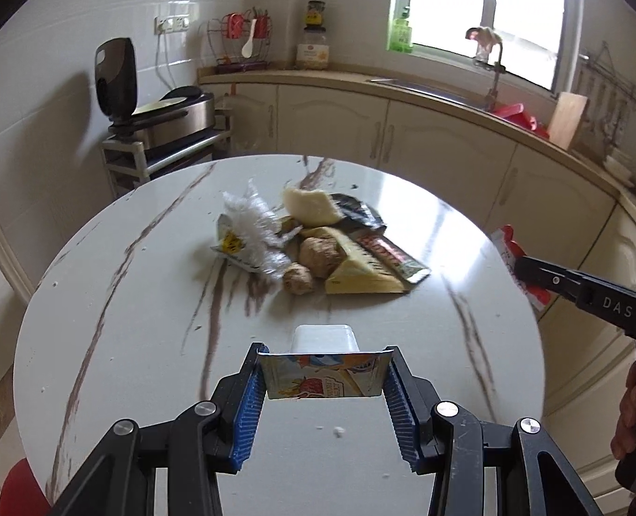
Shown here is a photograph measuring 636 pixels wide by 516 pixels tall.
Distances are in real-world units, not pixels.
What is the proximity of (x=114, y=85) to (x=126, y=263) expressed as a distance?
2.283 feet

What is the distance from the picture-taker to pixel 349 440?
0.554 feet

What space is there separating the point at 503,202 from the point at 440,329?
2.720ft

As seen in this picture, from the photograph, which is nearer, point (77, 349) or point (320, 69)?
point (77, 349)

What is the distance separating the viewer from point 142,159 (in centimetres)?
74.4

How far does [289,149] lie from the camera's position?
111.2 centimetres

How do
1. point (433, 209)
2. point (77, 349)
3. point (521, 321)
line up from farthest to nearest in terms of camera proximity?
point (433, 209)
point (521, 321)
point (77, 349)

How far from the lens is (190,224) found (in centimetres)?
34.1

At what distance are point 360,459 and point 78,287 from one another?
0.33 meters

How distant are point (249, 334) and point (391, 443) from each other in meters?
0.14

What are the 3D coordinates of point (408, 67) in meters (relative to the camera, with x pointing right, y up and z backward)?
(0.429, 0.935, -1.177)

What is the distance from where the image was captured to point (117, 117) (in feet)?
2.23

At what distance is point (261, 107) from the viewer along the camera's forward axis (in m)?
1.05

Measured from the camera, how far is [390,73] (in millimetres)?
1231

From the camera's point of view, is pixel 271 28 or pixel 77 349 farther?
pixel 271 28

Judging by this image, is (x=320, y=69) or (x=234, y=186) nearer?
(x=234, y=186)

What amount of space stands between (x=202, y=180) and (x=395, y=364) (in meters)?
0.43

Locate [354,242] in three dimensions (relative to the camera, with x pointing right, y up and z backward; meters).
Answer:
(0.038, 0.017, -0.309)

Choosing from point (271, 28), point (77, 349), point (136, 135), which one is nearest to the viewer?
point (77, 349)

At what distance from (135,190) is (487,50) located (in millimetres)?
1307

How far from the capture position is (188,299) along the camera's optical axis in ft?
0.83

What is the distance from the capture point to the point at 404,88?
2.847 ft

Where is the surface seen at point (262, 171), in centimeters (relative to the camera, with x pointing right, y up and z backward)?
(-9.0, 14.0, -46.0)
